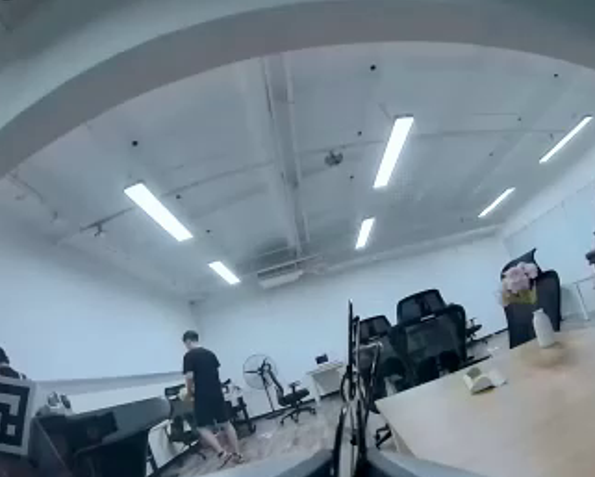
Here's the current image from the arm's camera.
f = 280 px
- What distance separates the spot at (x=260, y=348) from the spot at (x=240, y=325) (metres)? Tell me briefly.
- The estimated distance from the spot at (x=240, y=325) to the spot at (x=260, y=348) is 0.703 metres.
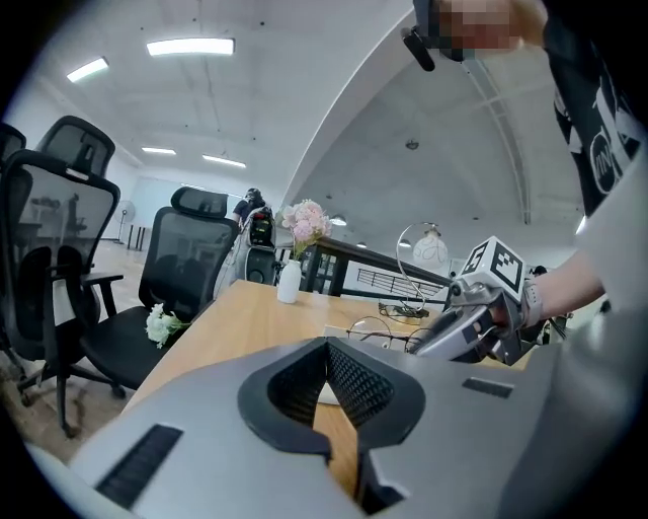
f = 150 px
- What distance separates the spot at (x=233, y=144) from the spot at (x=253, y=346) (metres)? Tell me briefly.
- The estimated distance from the spot at (x=253, y=346) to the spot at (x=233, y=144) is 4.943 metres.
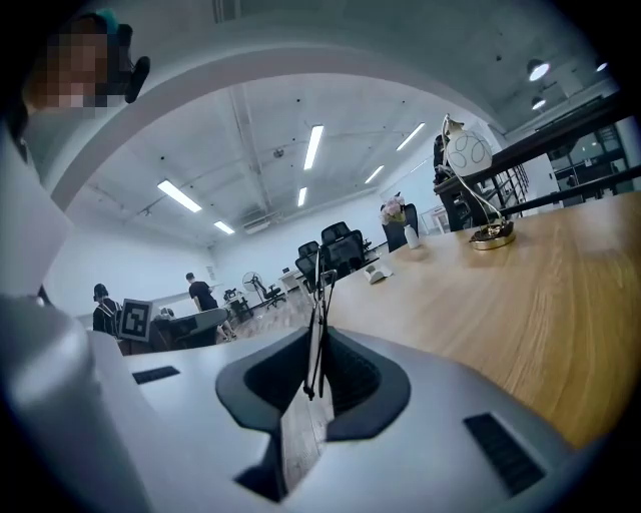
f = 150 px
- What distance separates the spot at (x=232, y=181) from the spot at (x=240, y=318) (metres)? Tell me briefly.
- The estimated distance from the spot at (x=240, y=318) to the spot at (x=232, y=181) is 4.280 metres.
